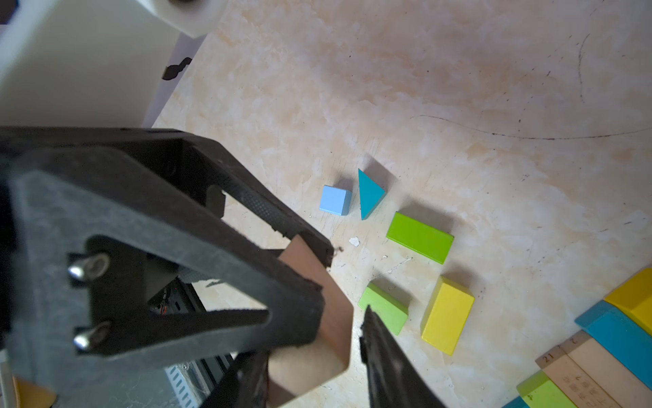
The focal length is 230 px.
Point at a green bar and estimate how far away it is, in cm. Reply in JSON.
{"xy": [411, 233], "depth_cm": 24.3}
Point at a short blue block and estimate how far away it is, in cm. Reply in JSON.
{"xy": [336, 197], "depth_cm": 27.7}
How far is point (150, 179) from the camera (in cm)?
6.2
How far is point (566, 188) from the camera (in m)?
0.222
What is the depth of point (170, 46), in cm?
9.0
